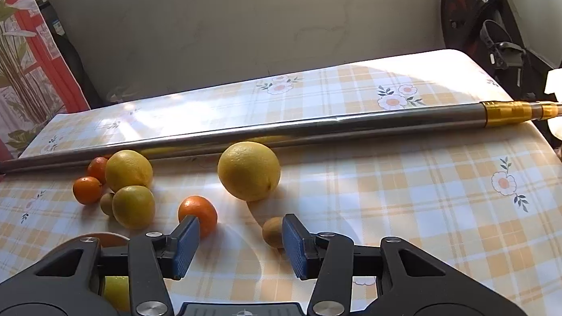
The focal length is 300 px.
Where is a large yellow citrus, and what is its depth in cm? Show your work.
Pixel: (250, 171)
Endpoints: (227, 148), (272, 193)
Span in pixels = √((272 - 227)² + (193 - 148)²) = 64 px
Real span ≈ 5.9 cm
Distance = focal length · real span / span in pixels = 300 · 5.9 / 64 = 27.7 cm
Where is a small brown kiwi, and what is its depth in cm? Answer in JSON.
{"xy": [273, 232], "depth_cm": 23.4}
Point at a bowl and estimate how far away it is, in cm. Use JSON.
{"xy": [106, 238], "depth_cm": 27.1}
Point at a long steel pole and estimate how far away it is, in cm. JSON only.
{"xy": [295, 131], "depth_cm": 32.0}
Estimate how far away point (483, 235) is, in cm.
18.3
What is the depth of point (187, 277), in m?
0.246
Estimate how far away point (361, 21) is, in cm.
124.3
